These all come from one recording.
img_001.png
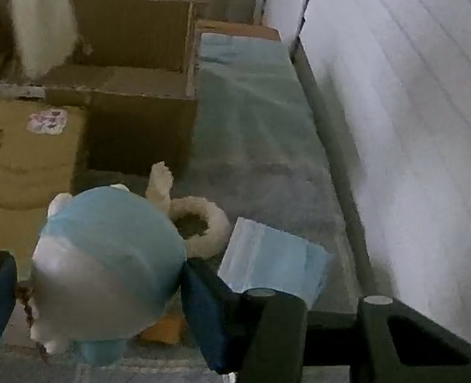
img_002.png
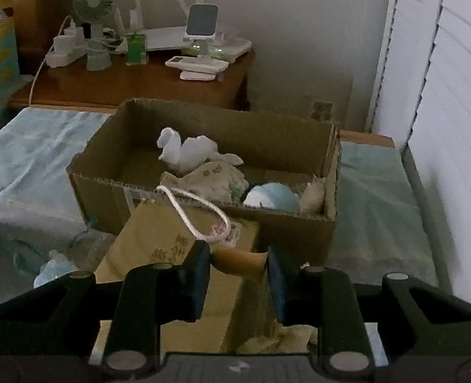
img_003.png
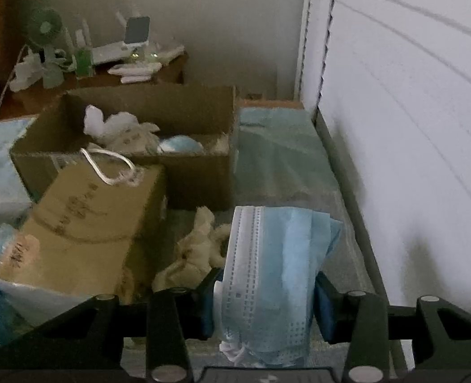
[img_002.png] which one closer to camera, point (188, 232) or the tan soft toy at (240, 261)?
the tan soft toy at (240, 261)
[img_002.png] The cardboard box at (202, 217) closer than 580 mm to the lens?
yep
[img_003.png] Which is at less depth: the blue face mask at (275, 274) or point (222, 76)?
the blue face mask at (275, 274)
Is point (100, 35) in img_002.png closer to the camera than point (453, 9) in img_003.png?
nope
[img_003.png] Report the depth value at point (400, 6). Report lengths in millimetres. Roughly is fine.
approx. 208 mm
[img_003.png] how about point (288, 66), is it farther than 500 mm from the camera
yep
